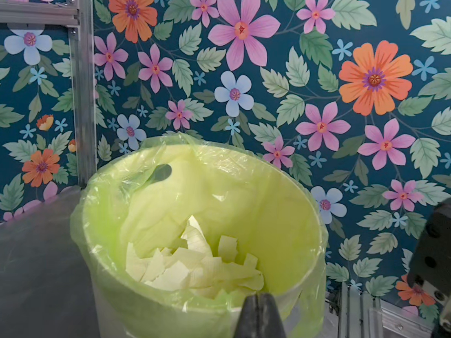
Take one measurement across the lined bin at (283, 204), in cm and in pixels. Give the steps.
True size ≈ 22.5 cm
Edge pixels: (93, 285), (324, 226)
Apparent size = √((324 − 93)² + (285 − 226)²) = 238 px
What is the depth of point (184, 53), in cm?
56.1
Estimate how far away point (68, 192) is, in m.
0.700
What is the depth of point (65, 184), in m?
0.703
